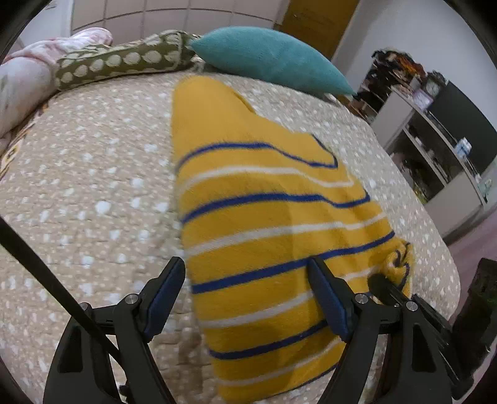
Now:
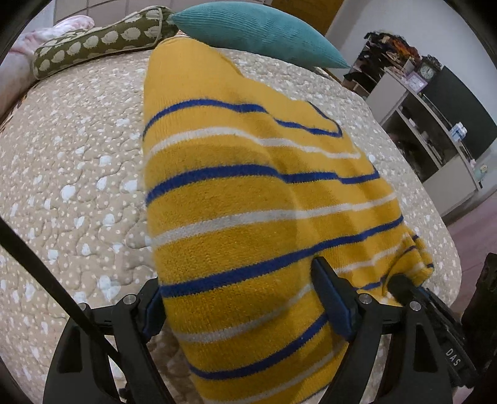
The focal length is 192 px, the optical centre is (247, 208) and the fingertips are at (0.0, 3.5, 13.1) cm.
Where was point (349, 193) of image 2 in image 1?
[342, 215]
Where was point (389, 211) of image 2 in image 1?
[378, 229]
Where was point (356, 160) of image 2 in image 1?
[349, 188]
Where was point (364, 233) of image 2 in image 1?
[355, 248]
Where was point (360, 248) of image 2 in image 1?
[352, 260]
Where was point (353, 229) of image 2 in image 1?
[345, 245]
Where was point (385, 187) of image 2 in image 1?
[375, 209]
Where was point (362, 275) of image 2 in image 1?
[354, 284]
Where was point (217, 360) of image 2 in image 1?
[230, 342]
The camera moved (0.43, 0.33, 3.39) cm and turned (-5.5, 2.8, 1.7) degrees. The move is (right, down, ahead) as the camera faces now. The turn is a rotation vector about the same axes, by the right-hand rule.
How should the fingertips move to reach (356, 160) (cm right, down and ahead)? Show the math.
Match in image 1: (349, 188)
Lens distortion: too large to triangulate
Depth ≈ 14.5 cm
Right of the camera ≈ 9.6 cm
Down from the camera ≈ -4.3 cm
Offset = (right, down, depth) - fingertips = (9.6, -4.3, 14.5) - (0.0, 3.5, 13.1) = (9.6, -7.8, 1.4) cm
Between the fingers? no
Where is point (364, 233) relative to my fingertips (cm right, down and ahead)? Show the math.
Match in image 1: (355, 248)
Lens distortion: too large to triangulate
Depth ≈ 12.2 cm
Right of the camera ≈ 8.7 cm
Down from the camera ≈ 1.8 cm
Offset = (right, down, depth) - fingertips = (8.7, 1.8, 12.2) - (0.0, 3.5, 13.1) = (8.7, -1.7, -0.9) cm
Between the fingers? no
